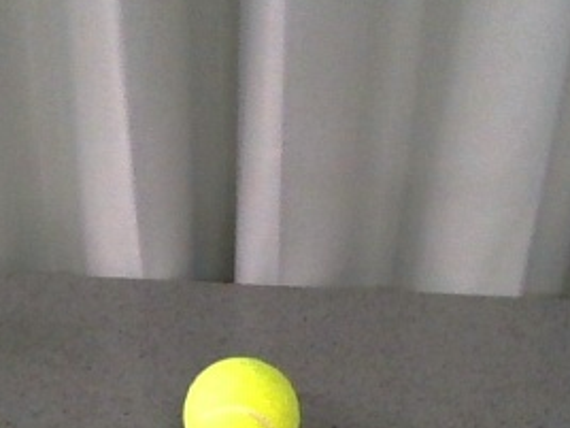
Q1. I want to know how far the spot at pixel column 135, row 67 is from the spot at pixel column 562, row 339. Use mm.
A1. 369 mm

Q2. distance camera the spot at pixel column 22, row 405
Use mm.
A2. 530 mm

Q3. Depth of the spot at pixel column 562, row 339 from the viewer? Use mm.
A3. 636 mm

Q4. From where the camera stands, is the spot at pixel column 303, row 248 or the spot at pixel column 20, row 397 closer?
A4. the spot at pixel column 20, row 397

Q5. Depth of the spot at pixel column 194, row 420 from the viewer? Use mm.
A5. 464 mm

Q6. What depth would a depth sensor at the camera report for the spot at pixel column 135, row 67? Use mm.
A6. 601 mm

